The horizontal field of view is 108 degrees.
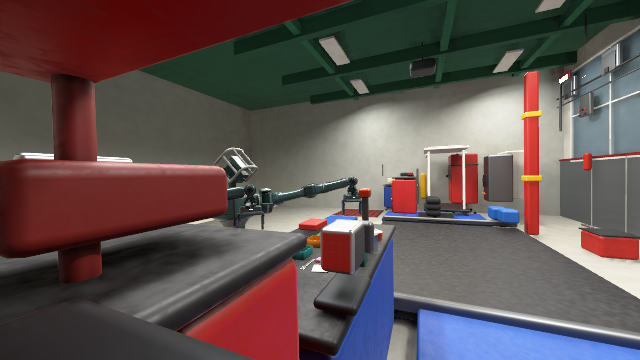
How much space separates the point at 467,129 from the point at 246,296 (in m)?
9.671

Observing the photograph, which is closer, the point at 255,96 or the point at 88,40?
the point at 88,40

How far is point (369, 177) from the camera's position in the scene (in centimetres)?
969.5

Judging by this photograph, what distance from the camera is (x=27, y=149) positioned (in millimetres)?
5187

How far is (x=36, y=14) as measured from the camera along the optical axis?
0.243 meters

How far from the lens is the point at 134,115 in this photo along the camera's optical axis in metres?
7.134

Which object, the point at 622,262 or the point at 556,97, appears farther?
the point at 556,97

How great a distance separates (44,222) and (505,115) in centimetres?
1022.4

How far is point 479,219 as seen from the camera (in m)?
5.702

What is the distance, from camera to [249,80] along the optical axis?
8.206 meters

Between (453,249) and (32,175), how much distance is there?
4666 millimetres

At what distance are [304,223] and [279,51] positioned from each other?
5390 millimetres

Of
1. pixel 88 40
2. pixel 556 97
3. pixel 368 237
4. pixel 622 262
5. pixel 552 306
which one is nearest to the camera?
pixel 88 40

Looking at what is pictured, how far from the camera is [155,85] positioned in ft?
25.295

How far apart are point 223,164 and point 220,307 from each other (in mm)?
10723

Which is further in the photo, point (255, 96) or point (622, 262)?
point (255, 96)

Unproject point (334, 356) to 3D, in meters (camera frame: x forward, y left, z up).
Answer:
(0.746, -0.046, -0.558)

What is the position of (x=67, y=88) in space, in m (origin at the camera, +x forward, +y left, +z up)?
(0.382, 0.409, 0.148)

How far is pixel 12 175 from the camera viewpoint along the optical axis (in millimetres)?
309

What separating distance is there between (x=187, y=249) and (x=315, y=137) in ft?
33.665

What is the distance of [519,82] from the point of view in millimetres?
7687

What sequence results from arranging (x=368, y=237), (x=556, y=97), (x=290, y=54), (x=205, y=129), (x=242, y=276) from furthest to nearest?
1. (x=205, y=129)
2. (x=556, y=97)
3. (x=290, y=54)
4. (x=368, y=237)
5. (x=242, y=276)

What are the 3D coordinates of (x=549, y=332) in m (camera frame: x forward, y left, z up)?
(1.781, -1.732, -1.151)
